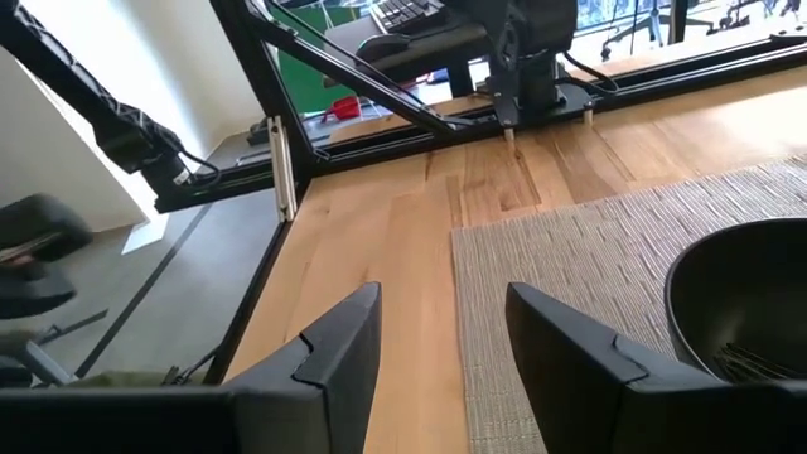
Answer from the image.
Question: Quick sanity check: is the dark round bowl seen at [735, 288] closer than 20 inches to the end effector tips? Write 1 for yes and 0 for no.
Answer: 1

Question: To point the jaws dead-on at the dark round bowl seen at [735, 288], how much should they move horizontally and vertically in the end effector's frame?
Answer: 7.5 inches to the right and 2.7 inches down

